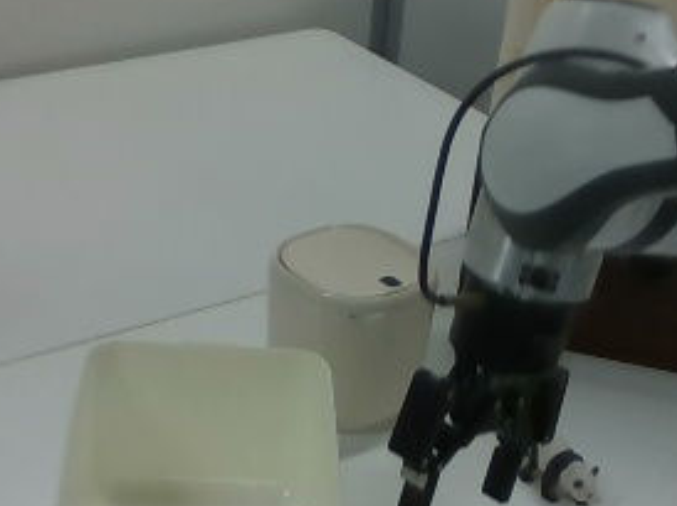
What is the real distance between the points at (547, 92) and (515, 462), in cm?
33.0
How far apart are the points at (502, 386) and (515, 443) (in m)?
0.07
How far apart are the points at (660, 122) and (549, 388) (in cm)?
32.0
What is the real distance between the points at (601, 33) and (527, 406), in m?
0.25
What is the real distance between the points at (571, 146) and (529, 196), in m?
0.04
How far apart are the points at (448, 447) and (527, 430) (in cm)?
7.6
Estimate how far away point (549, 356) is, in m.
0.96
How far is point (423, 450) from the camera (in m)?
0.95
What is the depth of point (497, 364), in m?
0.95
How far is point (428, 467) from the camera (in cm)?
96.5
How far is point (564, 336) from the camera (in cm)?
96.4
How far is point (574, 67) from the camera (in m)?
0.78
